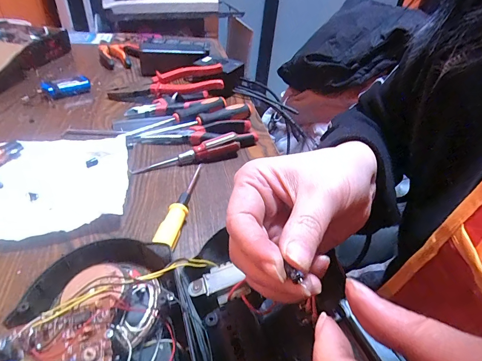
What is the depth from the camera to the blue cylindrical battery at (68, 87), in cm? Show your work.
Edge pixels: (41, 91), (90, 83)
True span across the view ≈ 8.4 cm
Span in the image = √((90 - 41)² + (91 - 83)²) = 50 px
Focal length ≈ 310 px
Distance from the camera = focal length × true span / span in the image = 310 × 8.4 / 50 = 52.1 cm
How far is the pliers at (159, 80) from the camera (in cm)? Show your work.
Edge pixels: (107, 95), (221, 79)
True span across the view ≈ 19.9 cm
Span in the image = √((221 - 107)² + (95 - 79)²) = 115 px
Distance from the camera = focal length × true span / span in the image = 310 × 19.9 / 115 = 53.6 cm
